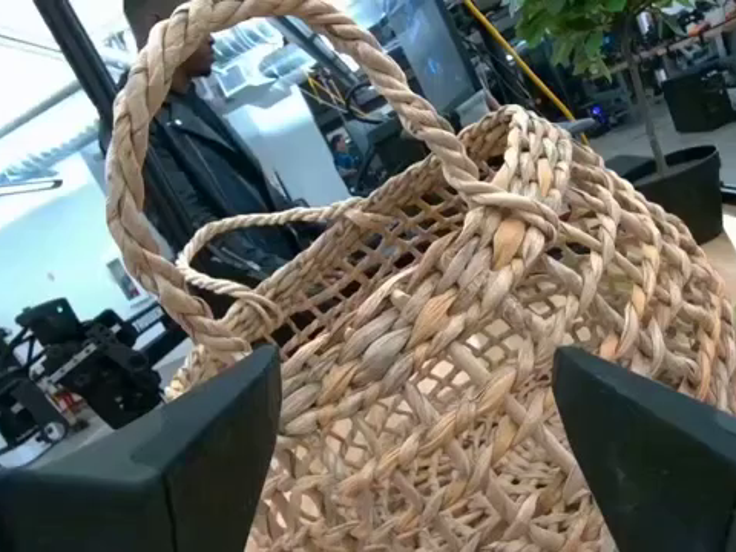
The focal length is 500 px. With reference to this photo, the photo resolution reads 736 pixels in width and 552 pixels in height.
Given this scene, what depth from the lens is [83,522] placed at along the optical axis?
0.139 feet

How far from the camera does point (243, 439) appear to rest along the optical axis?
0.259 feet

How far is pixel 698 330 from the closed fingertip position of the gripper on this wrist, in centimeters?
15.1

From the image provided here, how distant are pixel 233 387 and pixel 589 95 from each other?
5.625 m

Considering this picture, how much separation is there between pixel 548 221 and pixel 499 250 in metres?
0.024

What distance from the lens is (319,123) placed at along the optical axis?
4647 mm

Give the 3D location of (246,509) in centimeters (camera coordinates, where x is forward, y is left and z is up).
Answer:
(8.2, 2.0, -3.9)

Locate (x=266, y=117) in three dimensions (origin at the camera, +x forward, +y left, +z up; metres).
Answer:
(4.646, 0.947, 1.478)

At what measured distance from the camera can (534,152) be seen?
0.216m

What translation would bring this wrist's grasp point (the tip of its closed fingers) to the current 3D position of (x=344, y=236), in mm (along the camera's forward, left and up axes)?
(305, 32, 52)

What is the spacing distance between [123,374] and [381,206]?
0.599 metres

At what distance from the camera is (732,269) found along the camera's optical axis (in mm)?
495

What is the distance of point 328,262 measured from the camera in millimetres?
422

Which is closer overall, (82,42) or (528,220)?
(528,220)

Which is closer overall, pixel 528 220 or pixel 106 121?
pixel 528 220

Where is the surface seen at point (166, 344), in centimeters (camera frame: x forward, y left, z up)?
(102.6, 41.4, -14.1)

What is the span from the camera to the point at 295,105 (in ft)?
15.245

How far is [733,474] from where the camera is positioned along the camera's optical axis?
0.060 metres

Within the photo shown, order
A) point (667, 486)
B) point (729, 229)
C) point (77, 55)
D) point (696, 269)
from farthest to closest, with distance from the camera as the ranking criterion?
point (77, 55), point (729, 229), point (696, 269), point (667, 486)

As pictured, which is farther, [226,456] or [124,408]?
[124,408]

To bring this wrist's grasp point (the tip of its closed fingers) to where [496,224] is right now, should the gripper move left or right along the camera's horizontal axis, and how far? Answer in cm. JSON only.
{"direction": "right", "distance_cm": 3.3}

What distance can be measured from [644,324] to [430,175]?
21.5 cm

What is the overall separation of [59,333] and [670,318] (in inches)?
32.89

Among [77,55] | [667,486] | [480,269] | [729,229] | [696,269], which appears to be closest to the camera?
[667,486]

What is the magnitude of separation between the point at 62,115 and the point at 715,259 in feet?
17.155

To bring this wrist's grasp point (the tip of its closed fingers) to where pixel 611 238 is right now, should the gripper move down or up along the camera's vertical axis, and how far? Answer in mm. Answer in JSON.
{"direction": "up", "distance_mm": 34}

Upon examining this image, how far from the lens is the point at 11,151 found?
4.400 metres
